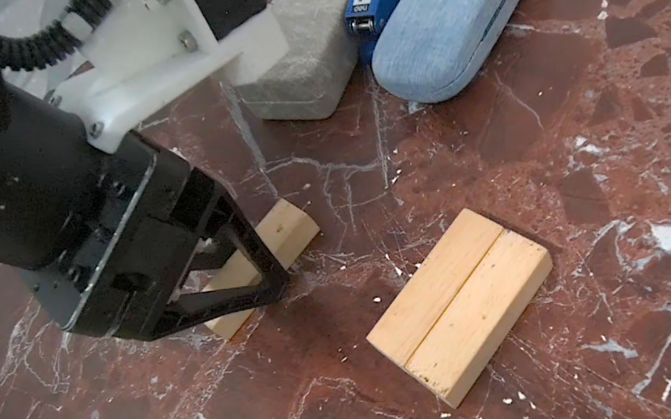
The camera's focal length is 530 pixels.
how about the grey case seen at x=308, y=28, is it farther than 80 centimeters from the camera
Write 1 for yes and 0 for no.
0
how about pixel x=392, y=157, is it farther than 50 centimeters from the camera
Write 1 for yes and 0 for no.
0
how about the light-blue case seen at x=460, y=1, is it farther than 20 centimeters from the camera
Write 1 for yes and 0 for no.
1
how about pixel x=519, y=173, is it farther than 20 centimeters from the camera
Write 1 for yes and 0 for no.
1
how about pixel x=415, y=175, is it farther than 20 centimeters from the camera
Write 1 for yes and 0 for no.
1
